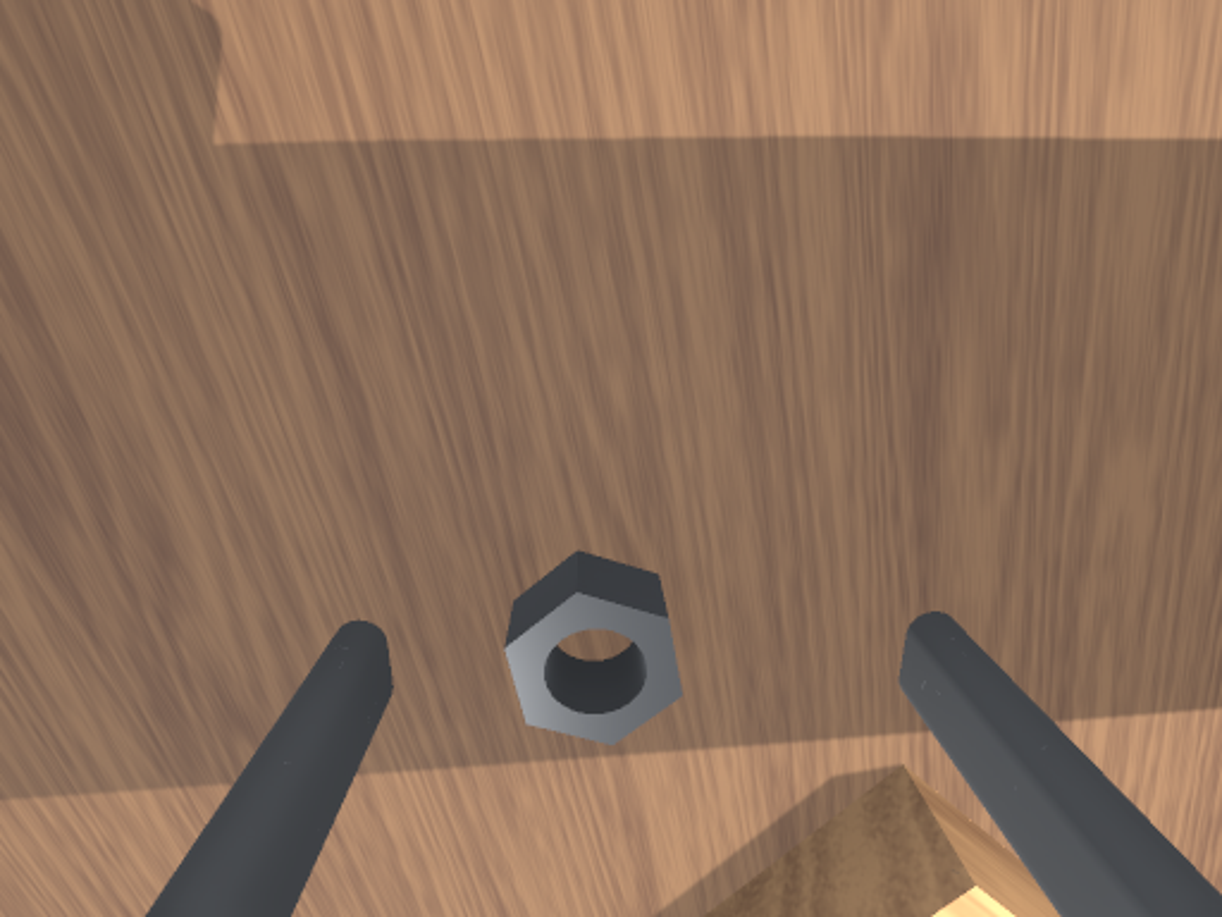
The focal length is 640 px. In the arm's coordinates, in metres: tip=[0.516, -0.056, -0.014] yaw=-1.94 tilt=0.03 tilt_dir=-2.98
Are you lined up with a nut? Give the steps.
Nut: at (585, 684)
Going straight down, the gripper lands at: (641, 611)
Offset right in the picture ≈ -0.012 m
Offset up in the picture ≈ -0.012 m
Picture right, in the arm's axes = (cos(yaw), sin(yaw)) = (cos(-1.94), sin(-1.94)) = (-0.361, -0.933)
Picture up, in the arm's axes = (-sin(yaw), cos(yaw)) = (0.933, -0.361)
Move = offset right × picture right + offset up × picture up = -0.012 × (-0.361, -0.933) + (-0.012) × (0.933, -0.361) = (-0.007, 0.016) m
New position = tip + move = (0.516, -0.056) + (-0.007, 0.016) = (0.509, -0.040) m
Length of the move = √((-0.007)² + 0.016²) = 0.017 m
Lined up (within 0.02 m)? 0.017 < 0.02, so yes
